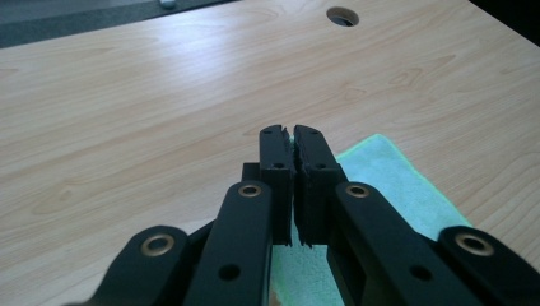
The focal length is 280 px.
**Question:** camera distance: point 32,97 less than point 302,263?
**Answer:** No

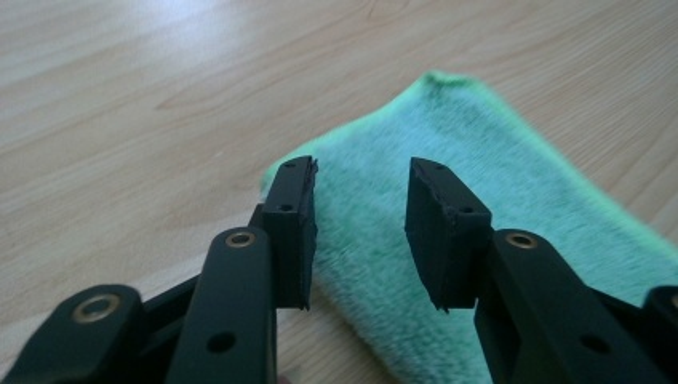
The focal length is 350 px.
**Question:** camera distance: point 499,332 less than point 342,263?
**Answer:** Yes

